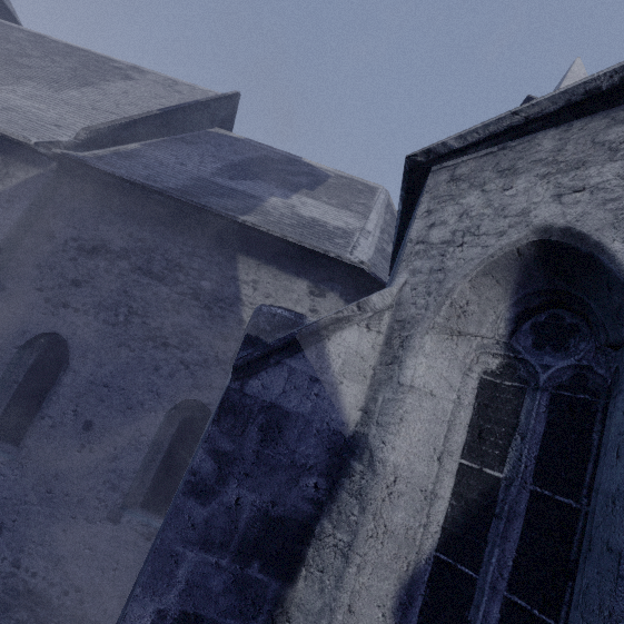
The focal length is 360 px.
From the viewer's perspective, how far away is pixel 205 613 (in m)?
2.55

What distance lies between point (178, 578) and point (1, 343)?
19.6ft

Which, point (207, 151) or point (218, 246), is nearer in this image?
point (218, 246)

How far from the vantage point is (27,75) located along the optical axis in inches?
368

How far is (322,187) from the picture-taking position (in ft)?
31.6

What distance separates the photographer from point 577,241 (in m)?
2.35

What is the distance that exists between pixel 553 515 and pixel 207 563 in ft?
7.79

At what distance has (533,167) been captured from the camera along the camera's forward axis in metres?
2.87

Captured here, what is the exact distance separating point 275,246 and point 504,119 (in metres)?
4.35

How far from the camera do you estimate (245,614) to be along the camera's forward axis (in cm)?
261

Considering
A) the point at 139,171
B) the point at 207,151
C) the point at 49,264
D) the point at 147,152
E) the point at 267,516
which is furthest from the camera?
the point at 207,151

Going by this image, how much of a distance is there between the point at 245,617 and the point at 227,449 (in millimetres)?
1213

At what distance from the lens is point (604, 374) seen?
2346mm

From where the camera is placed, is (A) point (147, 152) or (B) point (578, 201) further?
(A) point (147, 152)

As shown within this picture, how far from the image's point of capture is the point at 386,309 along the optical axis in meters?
3.26

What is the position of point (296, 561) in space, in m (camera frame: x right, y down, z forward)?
(-0.12, 1.95, 2.76)

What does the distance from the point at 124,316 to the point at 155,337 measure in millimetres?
716

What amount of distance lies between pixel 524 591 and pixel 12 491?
7067 mm

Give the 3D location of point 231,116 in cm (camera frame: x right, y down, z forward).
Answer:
(-284, -692, 1262)

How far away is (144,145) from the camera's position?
28.2 feet

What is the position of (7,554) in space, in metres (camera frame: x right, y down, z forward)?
(-4.68, 3.72, 5.35)

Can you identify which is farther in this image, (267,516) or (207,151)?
(207,151)

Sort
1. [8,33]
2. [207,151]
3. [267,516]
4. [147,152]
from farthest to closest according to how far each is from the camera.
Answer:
[8,33]
[207,151]
[147,152]
[267,516]
